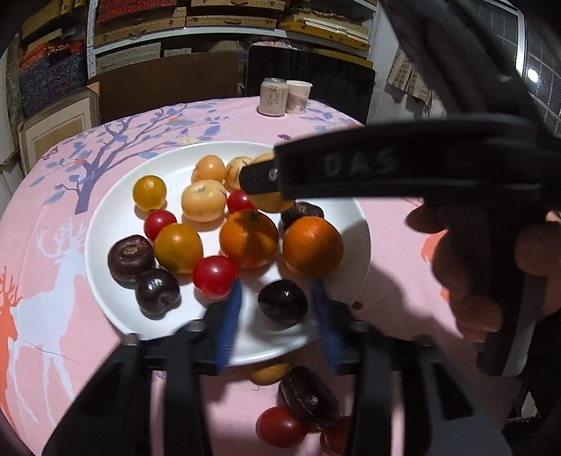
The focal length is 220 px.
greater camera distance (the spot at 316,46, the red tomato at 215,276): The spot at 316,46.
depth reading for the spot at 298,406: 85 millimeters.
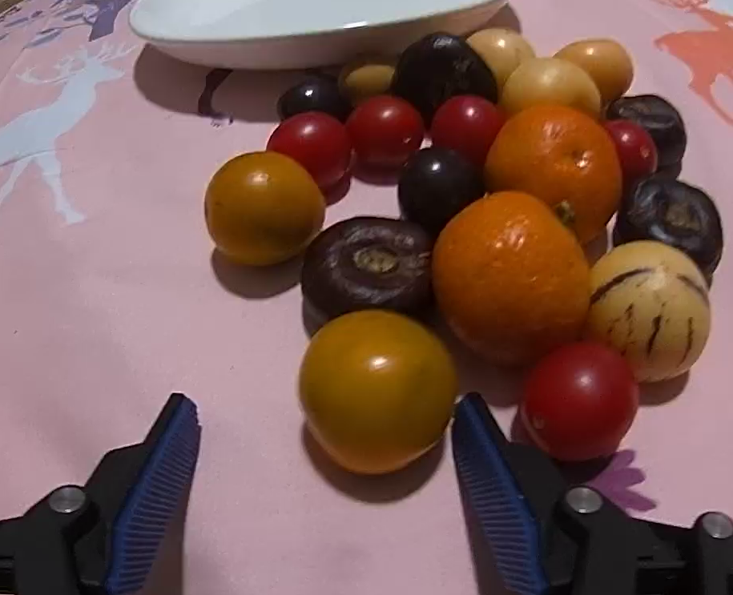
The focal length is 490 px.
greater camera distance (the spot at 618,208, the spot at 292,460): The spot at 618,208.
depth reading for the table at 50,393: 136 millimeters.
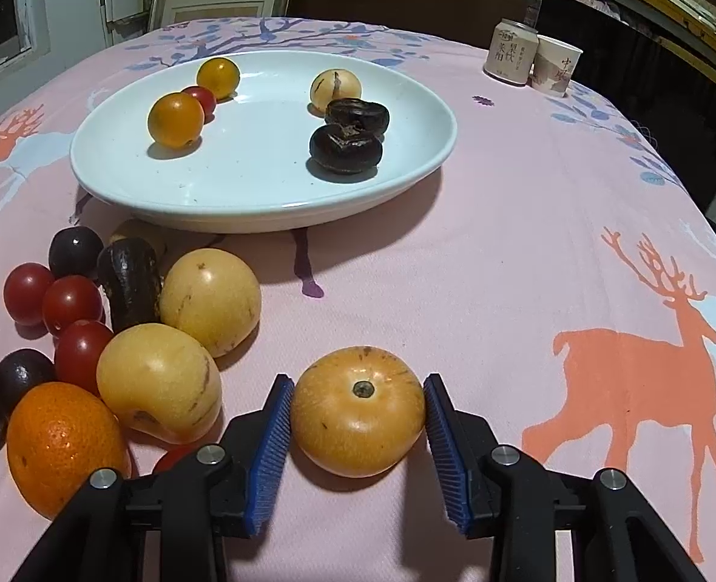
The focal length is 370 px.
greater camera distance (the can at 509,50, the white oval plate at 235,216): The can.
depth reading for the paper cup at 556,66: 400 millimeters.
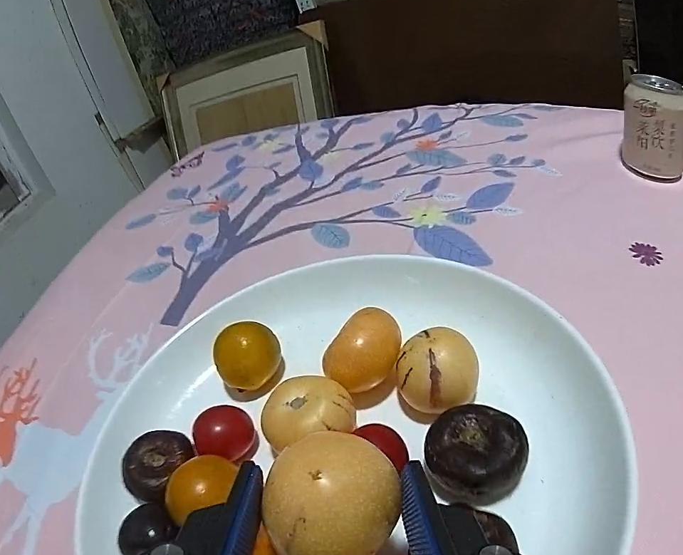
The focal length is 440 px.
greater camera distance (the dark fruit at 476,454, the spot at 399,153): The spot at 399,153.
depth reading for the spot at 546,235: 296 millimeters.
